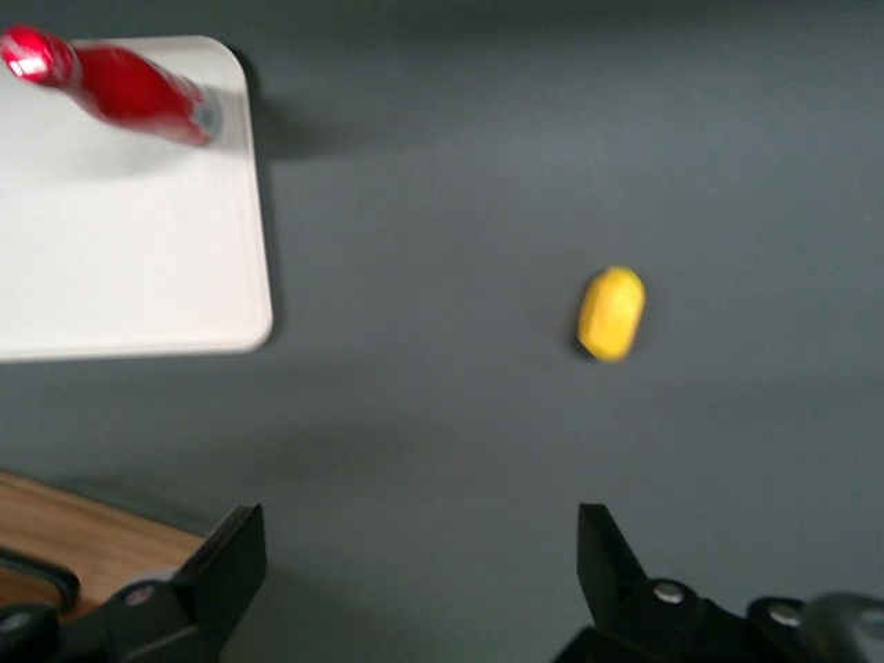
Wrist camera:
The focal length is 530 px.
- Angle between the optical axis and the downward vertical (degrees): 13
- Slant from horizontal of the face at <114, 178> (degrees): 1
